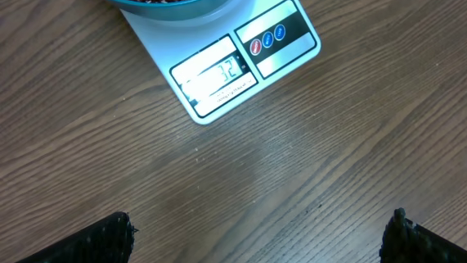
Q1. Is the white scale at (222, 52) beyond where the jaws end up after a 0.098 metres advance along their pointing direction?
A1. yes

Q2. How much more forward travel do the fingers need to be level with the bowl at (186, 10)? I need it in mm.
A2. 158 millimetres

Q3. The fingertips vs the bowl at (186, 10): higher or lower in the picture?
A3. lower

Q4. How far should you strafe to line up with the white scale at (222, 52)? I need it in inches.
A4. 1.5 inches left

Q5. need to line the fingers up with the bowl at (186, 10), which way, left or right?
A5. left

